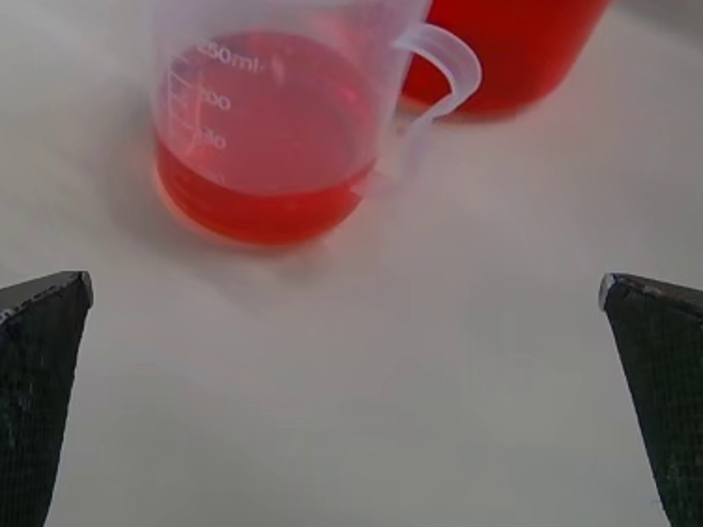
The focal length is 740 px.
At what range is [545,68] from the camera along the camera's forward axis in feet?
0.782

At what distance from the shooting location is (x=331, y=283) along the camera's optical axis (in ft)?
0.649

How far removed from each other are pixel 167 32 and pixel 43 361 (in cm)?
10.9

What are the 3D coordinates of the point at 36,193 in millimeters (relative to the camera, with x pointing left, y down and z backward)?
(88, -19, -198)

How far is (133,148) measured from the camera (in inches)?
8.40

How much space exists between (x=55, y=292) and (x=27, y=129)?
0.477 feet

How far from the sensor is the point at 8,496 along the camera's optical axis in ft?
0.226

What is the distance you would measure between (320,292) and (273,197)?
2.8cm

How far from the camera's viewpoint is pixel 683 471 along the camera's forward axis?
0.086 meters

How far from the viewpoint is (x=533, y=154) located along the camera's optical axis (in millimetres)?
237

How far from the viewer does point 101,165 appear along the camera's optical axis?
20.7 cm

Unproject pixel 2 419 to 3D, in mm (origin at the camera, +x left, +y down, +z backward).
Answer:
(34, 15, -68)

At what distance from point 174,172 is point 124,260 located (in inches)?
1.07

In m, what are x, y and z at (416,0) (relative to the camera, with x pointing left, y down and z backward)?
(-0.014, -0.056, -0.158)

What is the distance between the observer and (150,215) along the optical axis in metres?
0.201

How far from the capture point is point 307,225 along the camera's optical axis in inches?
7.88

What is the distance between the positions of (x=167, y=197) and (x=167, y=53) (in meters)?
0.048
